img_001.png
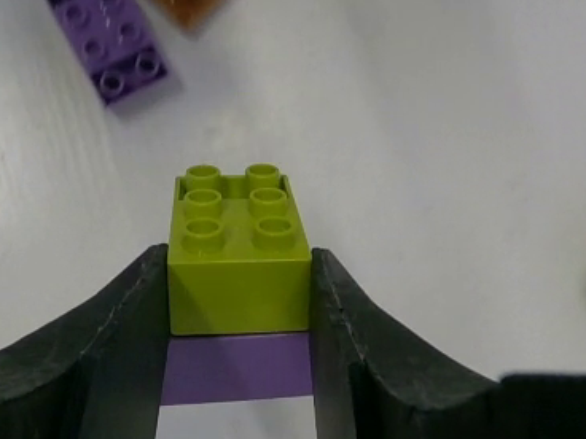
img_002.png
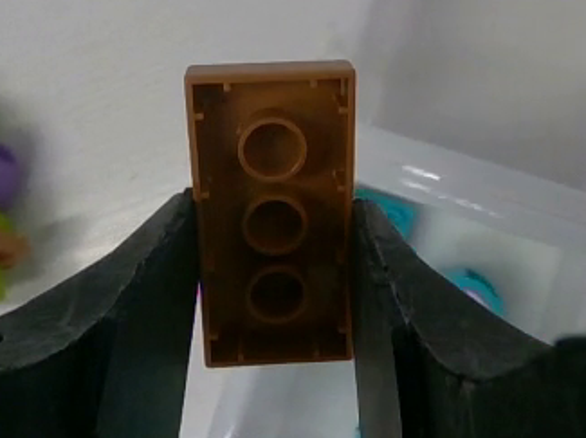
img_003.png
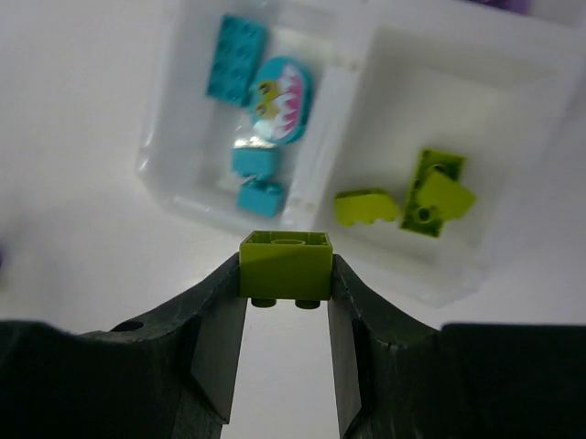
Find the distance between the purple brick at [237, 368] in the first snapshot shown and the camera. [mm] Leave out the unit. 142
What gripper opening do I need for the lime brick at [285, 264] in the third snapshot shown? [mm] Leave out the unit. 31
